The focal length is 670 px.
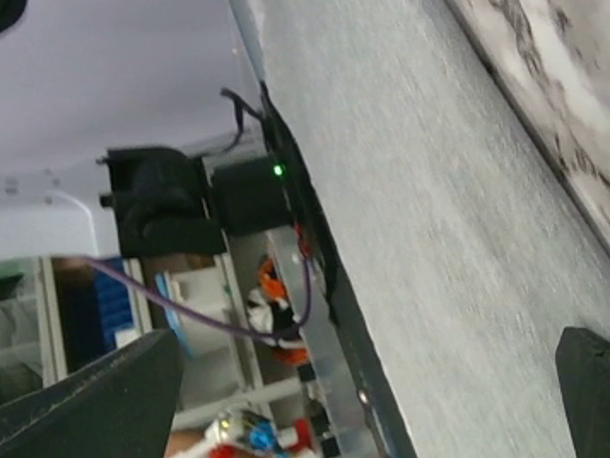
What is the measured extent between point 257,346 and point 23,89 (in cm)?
170.6

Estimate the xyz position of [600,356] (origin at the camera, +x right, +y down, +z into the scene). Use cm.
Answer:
(5.4, 2.3, 11.6)

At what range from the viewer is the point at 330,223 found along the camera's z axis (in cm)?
46.4

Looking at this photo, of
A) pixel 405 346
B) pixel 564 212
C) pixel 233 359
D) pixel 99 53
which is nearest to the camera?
pixel 564 212

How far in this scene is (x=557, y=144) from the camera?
131 mm

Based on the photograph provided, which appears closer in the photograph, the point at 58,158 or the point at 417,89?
the point at 417,89

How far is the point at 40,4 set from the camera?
711 millimetres

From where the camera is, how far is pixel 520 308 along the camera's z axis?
0.171m

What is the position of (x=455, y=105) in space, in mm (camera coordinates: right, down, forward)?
(41, -34, 181)

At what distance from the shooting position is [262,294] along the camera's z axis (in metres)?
2.465

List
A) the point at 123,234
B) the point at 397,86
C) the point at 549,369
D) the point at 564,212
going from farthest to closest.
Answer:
the point at 123,234 > the point at 397,86 > the point at 549,369 > the point at 564,212

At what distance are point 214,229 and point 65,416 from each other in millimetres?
442

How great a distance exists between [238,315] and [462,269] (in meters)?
2.203

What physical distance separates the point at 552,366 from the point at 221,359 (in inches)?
94.82

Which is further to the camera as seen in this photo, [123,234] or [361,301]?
[123,234]

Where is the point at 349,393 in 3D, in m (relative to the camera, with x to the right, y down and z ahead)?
(0.042, 0.155, 0.628)

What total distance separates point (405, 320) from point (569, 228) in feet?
0.601

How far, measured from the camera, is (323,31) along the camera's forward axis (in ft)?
1.049

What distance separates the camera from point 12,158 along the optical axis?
86.5cm

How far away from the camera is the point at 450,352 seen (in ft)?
0.816

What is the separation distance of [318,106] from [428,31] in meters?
0.201

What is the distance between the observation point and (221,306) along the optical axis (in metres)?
2.403

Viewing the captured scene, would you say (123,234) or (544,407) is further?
(123,234)
